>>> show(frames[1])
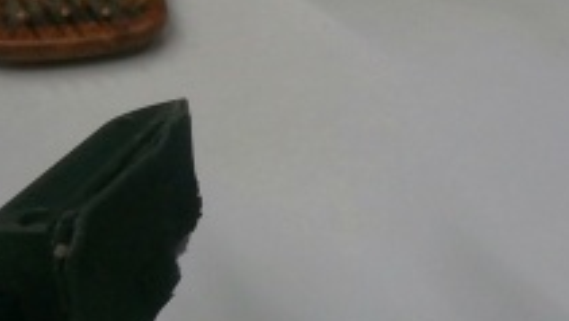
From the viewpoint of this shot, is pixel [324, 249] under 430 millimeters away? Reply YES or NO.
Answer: YES
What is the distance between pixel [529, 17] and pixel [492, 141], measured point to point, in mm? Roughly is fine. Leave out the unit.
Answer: 123
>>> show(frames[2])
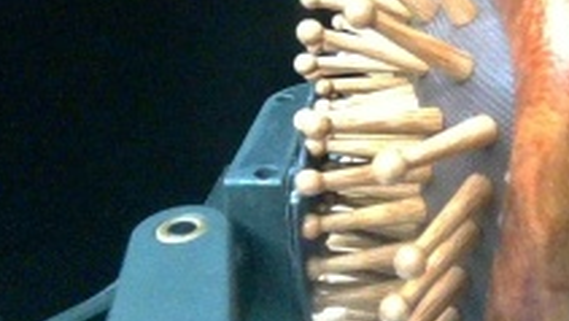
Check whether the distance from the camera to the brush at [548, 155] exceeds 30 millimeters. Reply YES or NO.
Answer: YES
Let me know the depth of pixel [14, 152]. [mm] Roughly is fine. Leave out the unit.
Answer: 1058
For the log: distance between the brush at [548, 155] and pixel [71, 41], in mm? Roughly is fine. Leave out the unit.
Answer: 1089
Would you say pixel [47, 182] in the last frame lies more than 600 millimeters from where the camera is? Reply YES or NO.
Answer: YES
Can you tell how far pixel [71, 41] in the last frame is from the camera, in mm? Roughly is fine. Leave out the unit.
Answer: 1058
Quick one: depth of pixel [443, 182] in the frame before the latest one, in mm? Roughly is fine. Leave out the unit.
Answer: 223
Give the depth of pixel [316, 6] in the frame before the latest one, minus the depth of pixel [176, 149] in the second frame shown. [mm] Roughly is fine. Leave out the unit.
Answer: -901
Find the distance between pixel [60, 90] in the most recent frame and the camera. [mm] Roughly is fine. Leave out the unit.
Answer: 1071
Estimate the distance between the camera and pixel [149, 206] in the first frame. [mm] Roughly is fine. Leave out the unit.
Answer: 82
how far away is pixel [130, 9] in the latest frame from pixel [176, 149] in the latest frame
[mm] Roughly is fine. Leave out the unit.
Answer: 287
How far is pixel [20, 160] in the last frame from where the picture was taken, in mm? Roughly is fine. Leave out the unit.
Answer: 1067
